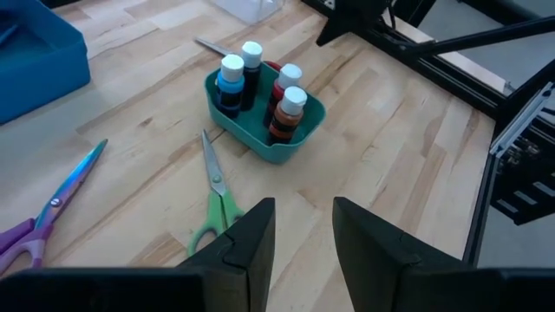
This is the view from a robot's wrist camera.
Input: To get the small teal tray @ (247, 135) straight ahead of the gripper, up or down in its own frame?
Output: Down.
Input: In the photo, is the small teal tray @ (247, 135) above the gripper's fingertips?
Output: Yep.
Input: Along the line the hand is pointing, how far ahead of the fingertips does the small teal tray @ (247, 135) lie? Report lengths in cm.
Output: 25.0 centimeters.
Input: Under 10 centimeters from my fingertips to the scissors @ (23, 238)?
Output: Nope.
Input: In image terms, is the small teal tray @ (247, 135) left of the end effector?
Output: Yep.
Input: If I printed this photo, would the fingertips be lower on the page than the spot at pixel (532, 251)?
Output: Nope.
